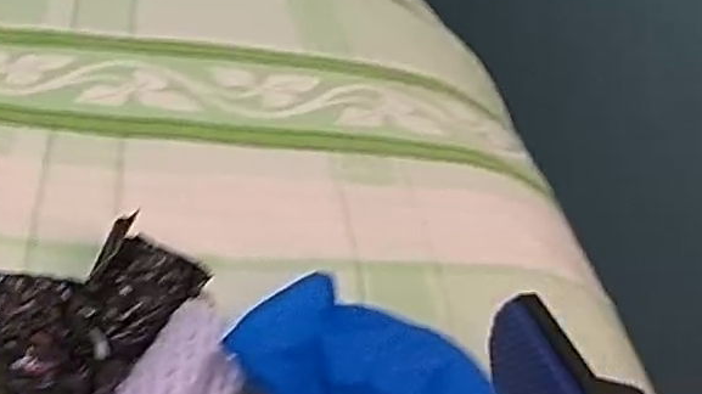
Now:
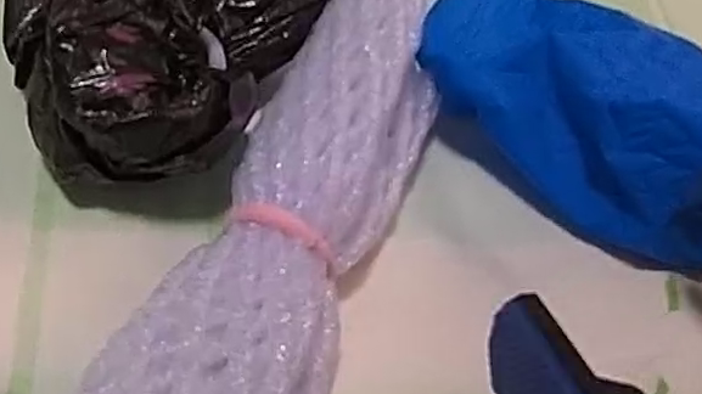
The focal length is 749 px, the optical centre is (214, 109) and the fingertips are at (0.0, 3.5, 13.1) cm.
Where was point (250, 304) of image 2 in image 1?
out of view
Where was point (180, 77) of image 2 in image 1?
[75, 362]
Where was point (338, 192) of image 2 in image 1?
out of view
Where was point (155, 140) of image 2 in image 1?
out of view
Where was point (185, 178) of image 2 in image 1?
out of view
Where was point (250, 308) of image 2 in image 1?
out of view
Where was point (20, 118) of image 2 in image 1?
out of view
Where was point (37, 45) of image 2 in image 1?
out of view
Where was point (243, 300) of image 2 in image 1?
out of view
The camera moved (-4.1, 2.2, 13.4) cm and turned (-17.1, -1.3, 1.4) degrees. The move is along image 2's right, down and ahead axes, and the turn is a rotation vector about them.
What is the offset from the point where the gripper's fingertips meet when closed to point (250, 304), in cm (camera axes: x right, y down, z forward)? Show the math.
In image 1: out of view, so can't triangulate
Depth ~ 13.2 cm
Right of the camera = (x - centre x) * depth / focal length = (250 - 214) * 13.2 / 749 = 0.6 cm
Down from the camera = (y - centre y) * depth / focal length = (304 - 109) * 13.2 / 749 = 3.4 cm
Offset = (right, down, depth) - fingertips = (0.6, 3.4, 13.2) - (0.0, 3.5, 13.1) = (0.6, -0.1, 0.1) cm
Between the fingers? yes
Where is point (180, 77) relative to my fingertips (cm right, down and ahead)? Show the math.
In image 1: (75, 362)
Lens distortion: too large to triangulate
Depth ~ 16.8 cm
Right of the camera = (x - centre x) * depth / focal length = (180 - 214) * 16.8 / 749 = -0.8 cm
Down from the camera = (y - centre y) * depth / focal length = (77 - 109) * 16.8 / 749 = -0.7 cm
Offset = (right, down, depth) - fingertips = (-0.8, -0.7, 16.8) - (0.0, 3.5, 13.1) = (-0.8, -4.2, 3.7) cm
Between the fingers? no
